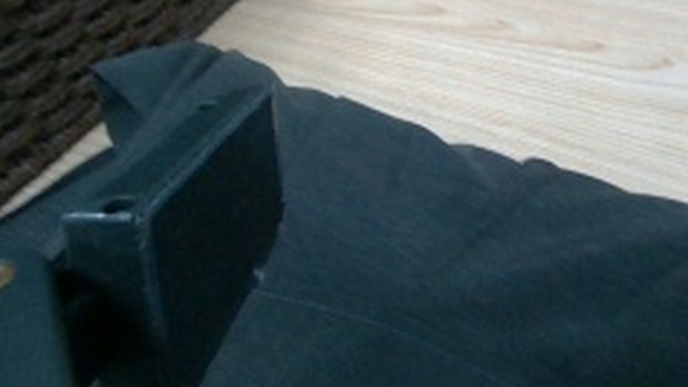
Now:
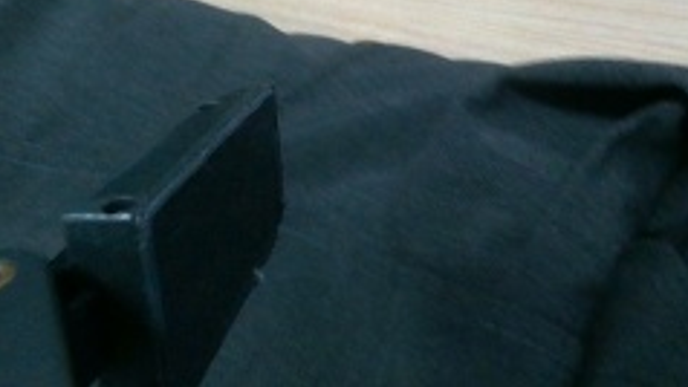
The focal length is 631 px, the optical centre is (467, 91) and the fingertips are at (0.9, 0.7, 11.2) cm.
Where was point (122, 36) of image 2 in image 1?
[312, 149]
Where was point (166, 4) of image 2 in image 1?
[340, 110]
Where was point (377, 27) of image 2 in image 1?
[524, 133]
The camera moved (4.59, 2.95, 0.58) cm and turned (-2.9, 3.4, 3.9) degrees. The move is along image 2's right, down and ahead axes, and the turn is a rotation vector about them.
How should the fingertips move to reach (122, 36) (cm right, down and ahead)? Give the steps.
Same point in image 1: (312, 149)
Lens distortion: small
Without the rotation = (312, 149) rotated by (2.9, -3.4, -3.9) degrees = (276, 129)
Disparity in x = 276 − 122 = 154 px
Pixels from centre = 276 − 467 = -191 px
Depth = (focal length × move right − pixels from centre × move ahead) ÷ disparity = (631 × 4.59 − (-191) × 0.58) ÷ 154 = (2896.29 − (-110.78)) ÷ 154 = 3007.07 ÷ 154 = 19.5 cm
Right of the camera = (x − centre x) × depth ÷ focal length = (122 − 467) × 19.5 ÷ 631 = -10.7 cm
Down from the camera = (y − centre y) × depth ÷ focal length = (36 − 91) × 19.5 ÷ 631 = -1.7 cm
Offset = (right, down, depth) − fingertips = (-10.7, -1.7, 19.5) − (0.9, 0.7, 11.2) = (-11.6, -2.4, 8.3) cm
Between the fingers? no
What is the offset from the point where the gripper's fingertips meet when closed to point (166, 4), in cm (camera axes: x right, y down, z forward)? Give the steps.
Same point in image 1: (340, 110)
Lens distortion: small
Without the rotation = (340, 110) rotated by (2.9, -3.4, -3.9) degrees = (301, 88)
Disparity in x = 301 − 166 = 135 px
Pixels from centre = 301 − 467 = -166 px
Depth = (focal length × move right − pixels from centre × move ahead) ÷ disparity = (631 × 4.59 − (-166) × 0.58) ÷ 135 = (2896.29 − (-96.28)) ÷ 135 = 2992.57 ÷ 135 = 22.2 cm
Right of the camera = (x − centre x) × depth ÷ focal length = (166 − 467) × 22.2 ÷ 631 = -10.6 cm
Down from the camera = (y − centre y) × depth ÷ focal length = (4 − 91) × 22.2 ÷ 631 = -3.1 cm
Offset = (right, down, depth) − fingertips = (-10.6, -3.1, 22.2) − (0.9, 0.7, 11.2) = (-11.5, -3.8, 11.0) cm
Between the fingers? no
